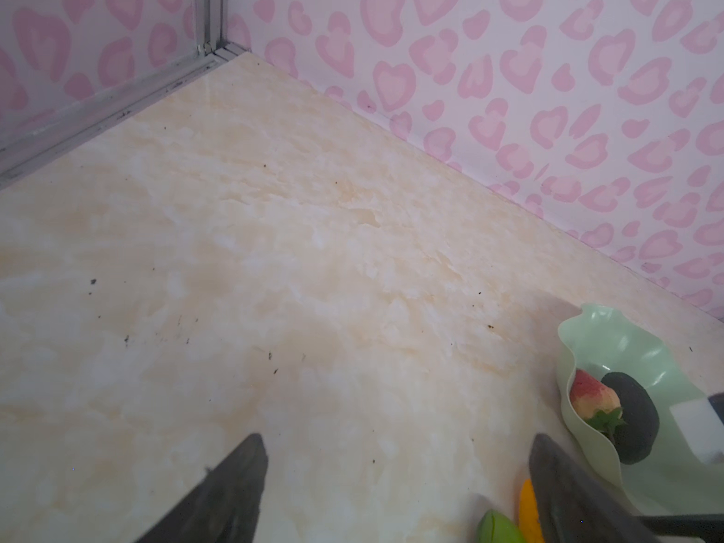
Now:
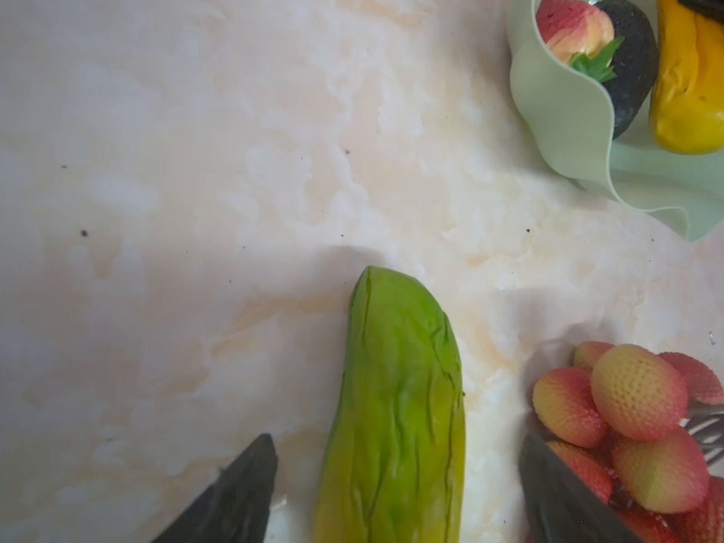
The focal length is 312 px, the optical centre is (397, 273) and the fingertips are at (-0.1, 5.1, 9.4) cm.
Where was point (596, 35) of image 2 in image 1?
[608, 402]
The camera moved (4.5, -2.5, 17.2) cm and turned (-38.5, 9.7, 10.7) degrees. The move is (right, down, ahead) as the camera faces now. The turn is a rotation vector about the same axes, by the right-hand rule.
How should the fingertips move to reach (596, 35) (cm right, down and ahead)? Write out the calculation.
Same point in image 1: (608, 402)
Lens distortion: small, but non-square pixels can throw off triangulation
Depth: about 17.0 cm
Right of the camera: about 10.9 cm
Down from the camera: about -12.1 cm
From the fingertips = (right, down, depth) - fingertips = (10.9, -12.1, 17.0) - (-0.1, 5.1, 9.4) = (11.0, -17.2, 7.6) cm
Between the fingers? no
